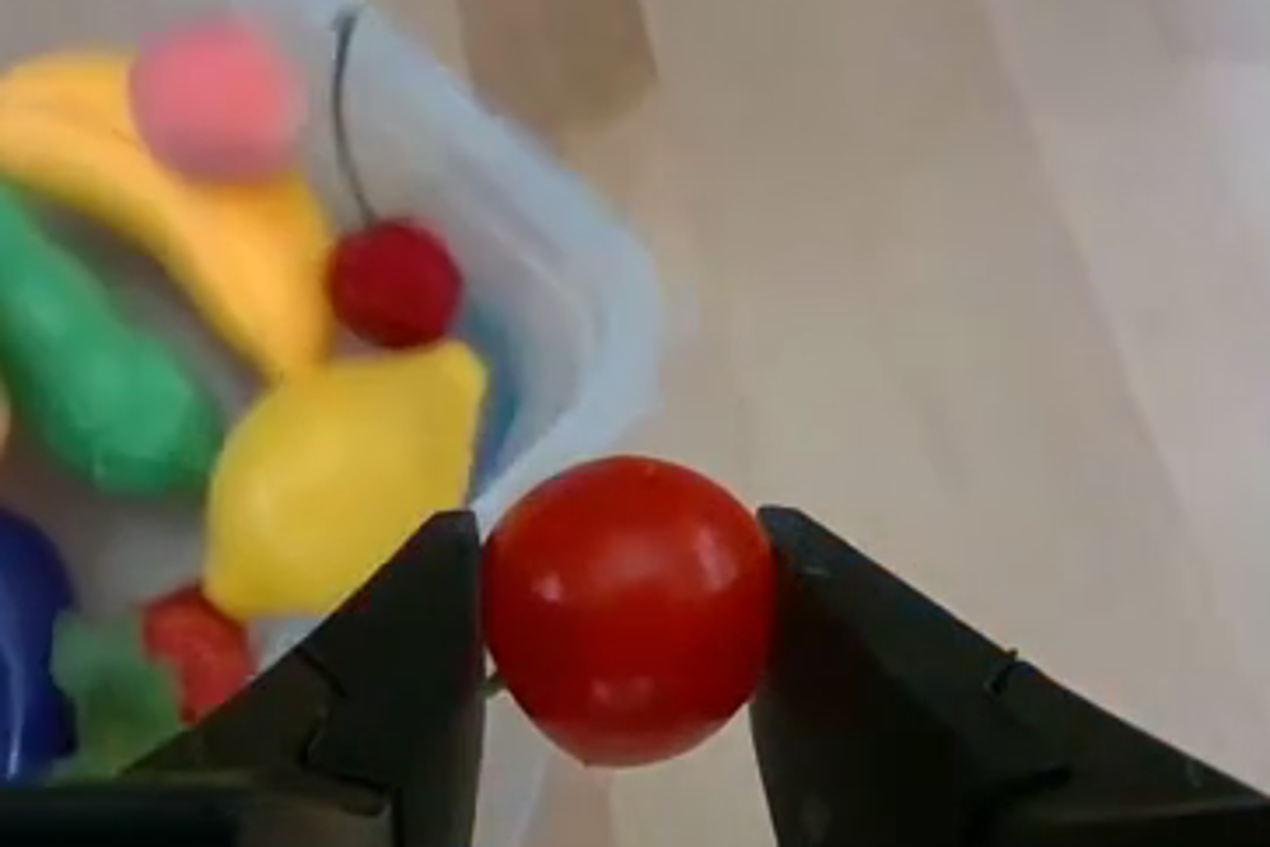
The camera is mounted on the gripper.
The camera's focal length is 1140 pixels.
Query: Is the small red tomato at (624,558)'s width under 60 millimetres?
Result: yes
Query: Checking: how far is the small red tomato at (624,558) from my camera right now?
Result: 3.3 inches
